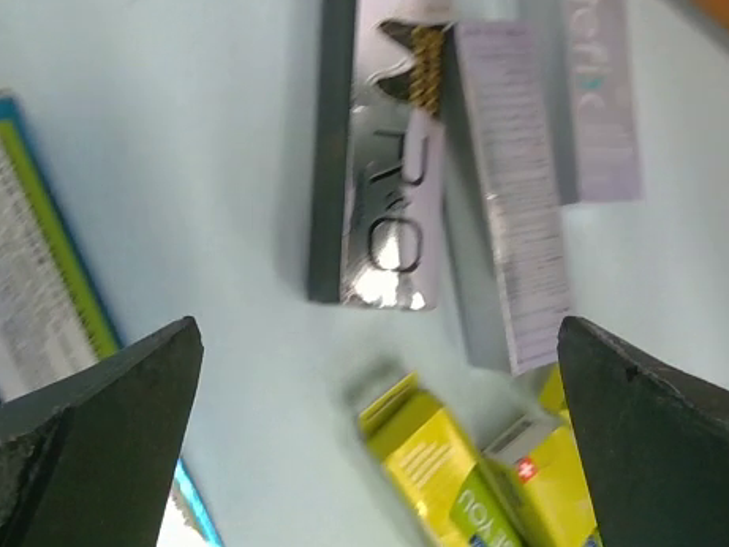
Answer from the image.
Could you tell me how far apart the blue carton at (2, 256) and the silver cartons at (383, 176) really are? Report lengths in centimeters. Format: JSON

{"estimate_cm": 14.3}

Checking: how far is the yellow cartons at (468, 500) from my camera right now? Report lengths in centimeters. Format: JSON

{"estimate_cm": 29.7}

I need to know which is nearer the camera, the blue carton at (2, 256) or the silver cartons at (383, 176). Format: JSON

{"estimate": "blue carton"}

